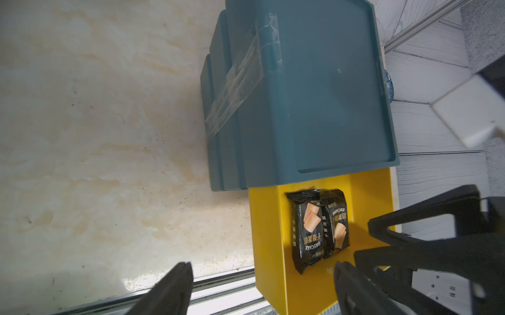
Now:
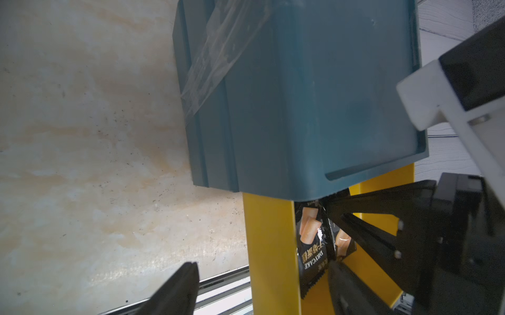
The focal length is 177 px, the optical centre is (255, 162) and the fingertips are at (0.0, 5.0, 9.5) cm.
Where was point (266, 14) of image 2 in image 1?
[260, 76]
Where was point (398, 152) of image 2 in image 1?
[369, 159]
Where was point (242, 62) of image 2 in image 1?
[248, 101]
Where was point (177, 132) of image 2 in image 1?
[200, 149]
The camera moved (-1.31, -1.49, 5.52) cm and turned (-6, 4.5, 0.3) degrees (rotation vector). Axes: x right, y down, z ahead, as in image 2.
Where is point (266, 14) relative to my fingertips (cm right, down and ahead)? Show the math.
Same point in image 1: (260, 76)
Lens distortion: small
Without the rotation = (260, 76) rotated by (6, -4.5, -0.3) degrees = (245, 52)
Shift in y = 52 − 14 = 38 px
Pixels from centre = 52 − 162 = -110 px
Depth = (focal length × move down − pixels from centre × move ahead) ÷ shift = (177 × (-1.49) − (-110) × 5.52) ÷ 38 = (-263.73 − (-607.2)) ÷ 38 = 343.47 ÷ 38 = 9.0 cm
Right of the camera ≈ 0.5 cm
Down from the camera ≈ -7.1 cm
Offset = (right, down, depth) − fingertips = (0.5, -7.1, 9.0) − (0.0, 5.0, 9.5) = (0.5, -12.1, -0.5) cm
Between the fingers? no
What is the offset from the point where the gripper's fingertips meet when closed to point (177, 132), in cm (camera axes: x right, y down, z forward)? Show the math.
Same point in image 1: (200, 149)
Lens distortion: small
Without the rotation = (200, 149) rotated by (6, -4.5, -0.3) degrees = (183, 130)
Shift in x = 183 − 177 = 6 px, too small to triangulate
Depth by eye ≈ 26.0 cm
Right of the camera ≈ -11.5 cm
Down from the camera ≈ -4.2 cm
Offset = (right, down, depth) − fingertips = (-11.5, -4.2, 26.0) − (0.0, 5.0, 9.5) = (-11.5, -9.2, 16.5) cm
Between the fingers? no
